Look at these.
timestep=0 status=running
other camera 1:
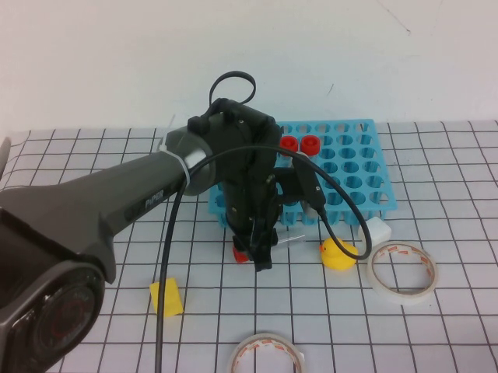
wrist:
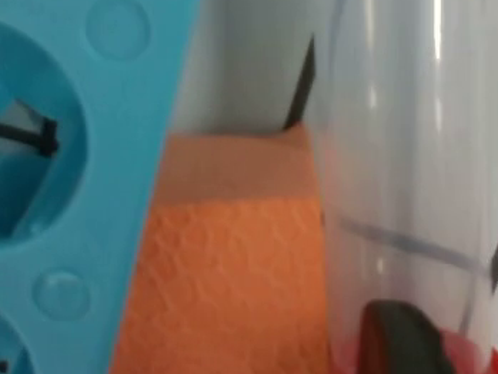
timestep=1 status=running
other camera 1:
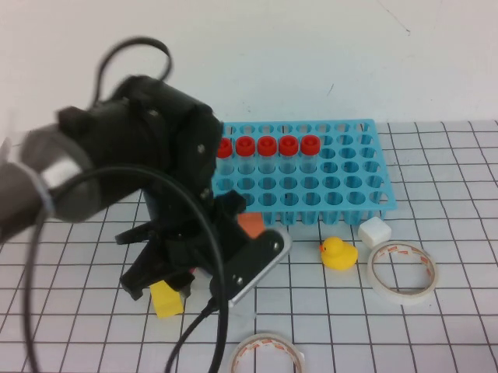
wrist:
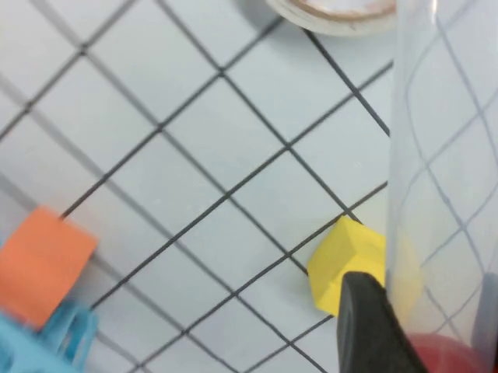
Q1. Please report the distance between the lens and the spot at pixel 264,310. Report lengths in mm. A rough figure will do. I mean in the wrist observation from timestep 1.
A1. 268 millimetres

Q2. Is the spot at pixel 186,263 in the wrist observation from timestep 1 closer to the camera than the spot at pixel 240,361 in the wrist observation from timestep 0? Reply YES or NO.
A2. NO

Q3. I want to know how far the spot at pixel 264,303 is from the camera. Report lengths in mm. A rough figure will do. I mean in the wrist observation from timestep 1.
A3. 266 millimetres

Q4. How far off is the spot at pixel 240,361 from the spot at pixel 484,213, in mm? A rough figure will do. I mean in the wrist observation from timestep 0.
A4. 52 millimetres

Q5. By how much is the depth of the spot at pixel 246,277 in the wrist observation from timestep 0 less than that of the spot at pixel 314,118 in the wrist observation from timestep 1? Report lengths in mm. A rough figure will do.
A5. 110 millimetres

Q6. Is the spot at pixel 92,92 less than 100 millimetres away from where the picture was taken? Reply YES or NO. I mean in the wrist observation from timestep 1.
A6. NO

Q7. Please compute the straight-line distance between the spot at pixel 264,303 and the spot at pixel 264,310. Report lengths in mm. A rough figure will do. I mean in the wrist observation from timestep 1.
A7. 4 millimetres

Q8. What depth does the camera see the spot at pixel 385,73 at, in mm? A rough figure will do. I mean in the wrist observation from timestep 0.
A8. 126 millimetres

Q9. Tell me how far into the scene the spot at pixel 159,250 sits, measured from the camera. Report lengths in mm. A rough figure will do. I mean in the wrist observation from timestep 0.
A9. 110 millimetres

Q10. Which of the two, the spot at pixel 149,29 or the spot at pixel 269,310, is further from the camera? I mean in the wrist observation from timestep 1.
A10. the spot at pixel 269,310

